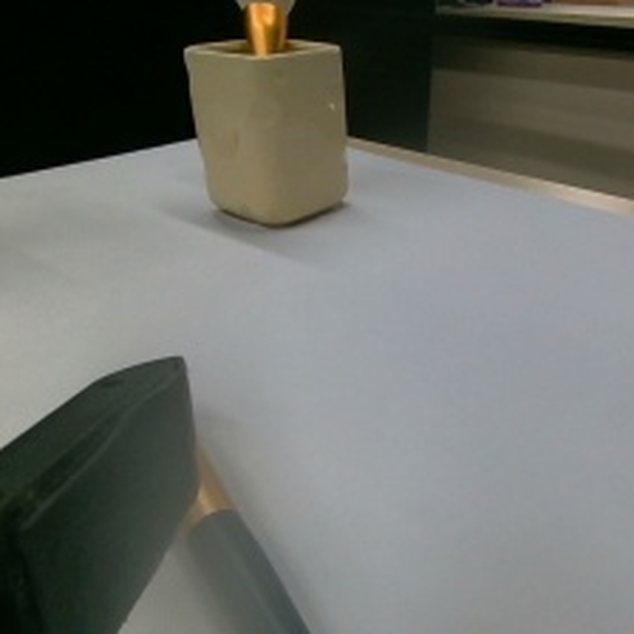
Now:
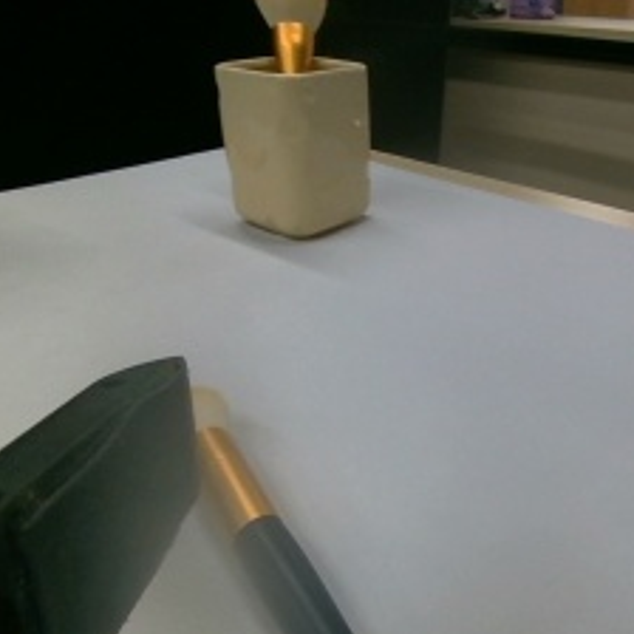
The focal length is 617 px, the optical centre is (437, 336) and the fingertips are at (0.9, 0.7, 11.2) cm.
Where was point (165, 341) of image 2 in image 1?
[138, 333]
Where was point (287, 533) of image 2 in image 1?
[245, 528]
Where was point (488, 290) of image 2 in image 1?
[469, 276]
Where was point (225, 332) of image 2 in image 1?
[196, 323]
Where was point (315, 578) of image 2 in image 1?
[272, 574]
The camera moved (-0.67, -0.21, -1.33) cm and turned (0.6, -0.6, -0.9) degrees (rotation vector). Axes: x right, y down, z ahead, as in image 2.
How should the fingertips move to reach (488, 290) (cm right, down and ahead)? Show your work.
In image 1: (469, 276)
Lens distortion: small, but there's too little parallax to triangulate reliably
Depth ≈ 36.8 cm
Right of the camera = (x − centre x) × depth / focal length = (488 − 437) × 36.8 / 617 = 3.0 cm
Down from the camera = (y − centre y) × depth / focal length = (290 − 336) × 36.8 / 617 = -2.7 cm
From the fingertips = (right, down, depth) − fingertips = (3.0, -2.7, 36.8) − (0.9, 0.7, 11.2) = (2.1, -3.4, 25.6) cm
Between the fingers? no
